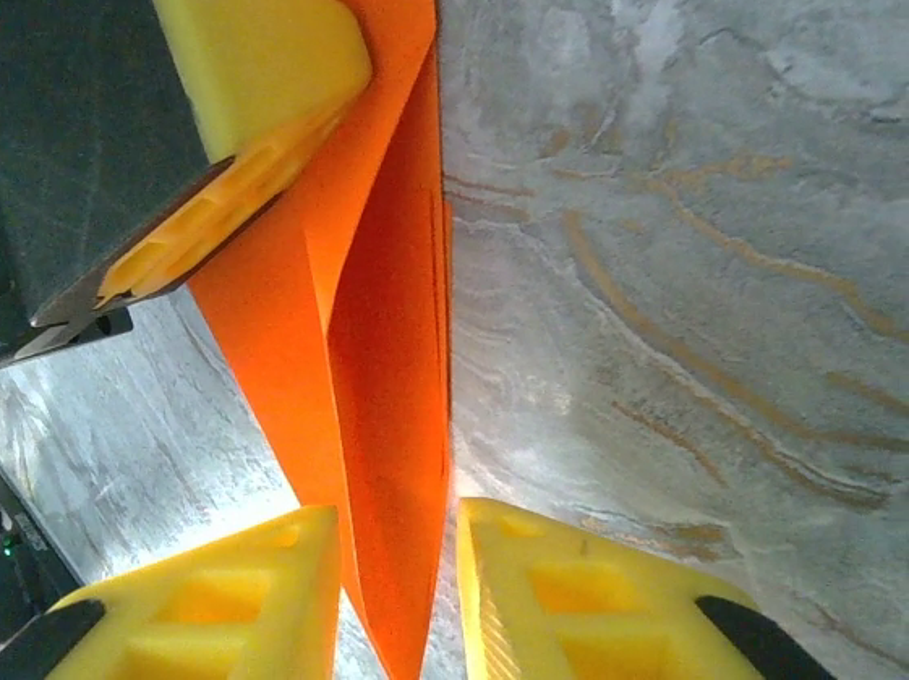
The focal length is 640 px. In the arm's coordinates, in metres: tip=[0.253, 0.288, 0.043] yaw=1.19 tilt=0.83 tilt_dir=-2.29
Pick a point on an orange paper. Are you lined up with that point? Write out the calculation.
Orange paper: at (323, 303)
Spot straight below the gripper: (512, 467)
Offset right in the image: about -0.046 m
Offset up in the image: about 0.025 m
Image right, in the arm's axes = (cos(yaw), sin(yaw)) = (cos(1.19), sin(1.19)) = (0.372, 0.928)
Image up, in the arm's axes = (-sin(yaw), cos(yaw)) = (-0.928, 0.372)
Move = offset right * image right + offset up * image up = -0.046 * (0.372, 0.928) + 0.025 * (-0.928, 0.372) = (-0.040, -0.033) m
Target = tip + move = (0.253, 0.288) + (-0.040, -0.033) = (0.213, 0.255) m
Length of the move = sqrt((-0.040)^2 + (-0.033)^2) = 0.052 m
Lined up (within 0.02 m)? 0.052 >= 0.02, so no
